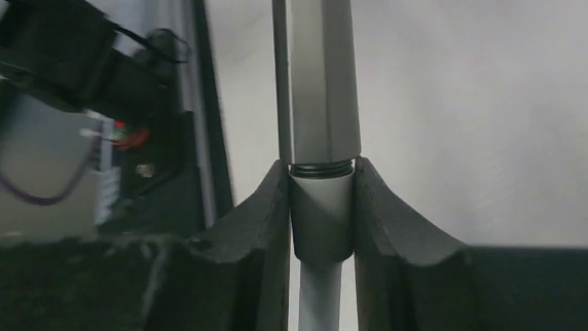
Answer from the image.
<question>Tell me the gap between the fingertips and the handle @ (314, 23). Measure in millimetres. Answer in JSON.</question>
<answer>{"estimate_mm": 55}</answer>
